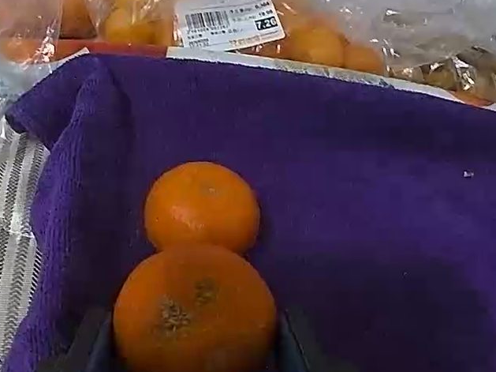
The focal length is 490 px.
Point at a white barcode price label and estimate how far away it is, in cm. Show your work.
Pixel: (244, 18)
Endpoints: (176, 26), (278, 17)
Span in the image = sqrt((278 - 176)^2 + (26 - 17)^2) = 102 px
True span ≈ 5.8 cm
Depth = focal length * true span / span in the image = 490 * 5.8 / 102 = 27.9 cm
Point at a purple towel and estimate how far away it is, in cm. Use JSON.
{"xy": [401, 232], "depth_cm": 20.2}
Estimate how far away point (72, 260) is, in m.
0.134
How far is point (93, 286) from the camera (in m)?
0.138
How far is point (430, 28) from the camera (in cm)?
27.9
